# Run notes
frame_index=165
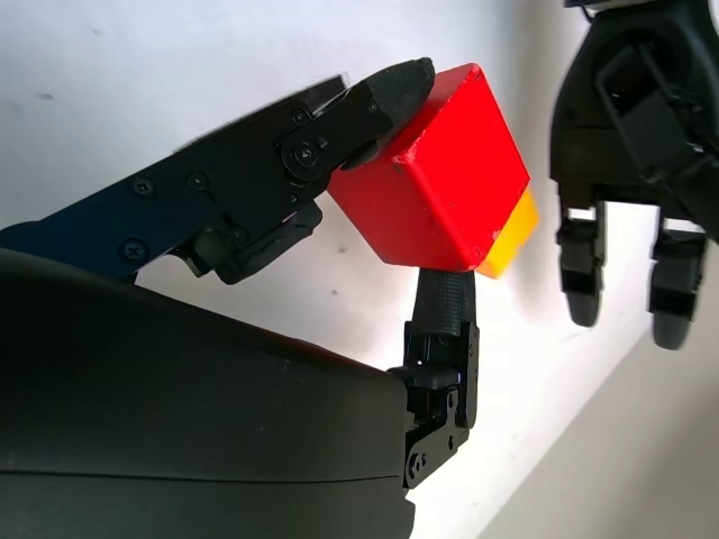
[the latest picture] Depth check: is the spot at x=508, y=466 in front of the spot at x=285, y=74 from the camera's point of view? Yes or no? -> No.
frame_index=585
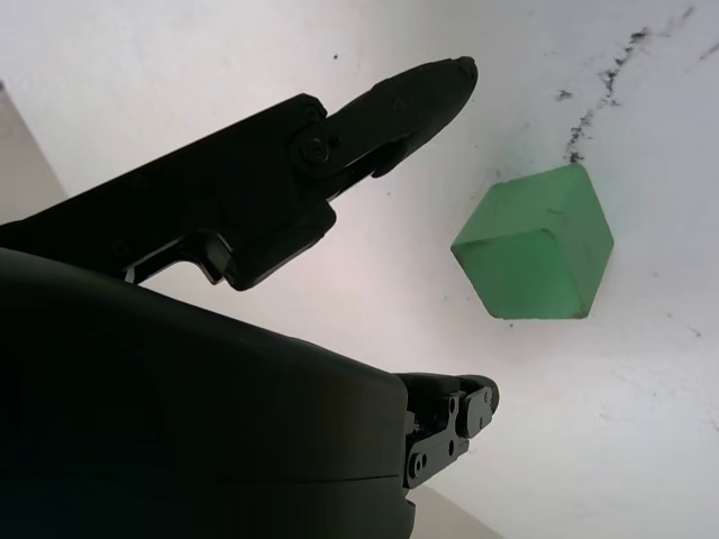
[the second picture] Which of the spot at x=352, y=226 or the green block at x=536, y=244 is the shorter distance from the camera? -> green block at x=536, y=244
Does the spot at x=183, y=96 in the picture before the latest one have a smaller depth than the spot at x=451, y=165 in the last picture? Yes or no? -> Yes.
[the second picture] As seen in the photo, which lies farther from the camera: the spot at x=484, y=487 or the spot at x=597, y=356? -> spot at x=484, y=487
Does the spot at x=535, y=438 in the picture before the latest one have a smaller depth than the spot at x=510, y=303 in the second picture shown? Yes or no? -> No.
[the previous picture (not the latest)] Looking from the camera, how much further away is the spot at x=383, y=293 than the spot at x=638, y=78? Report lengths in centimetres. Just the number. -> 7.6
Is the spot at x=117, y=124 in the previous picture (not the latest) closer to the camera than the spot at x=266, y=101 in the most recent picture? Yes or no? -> Yes.
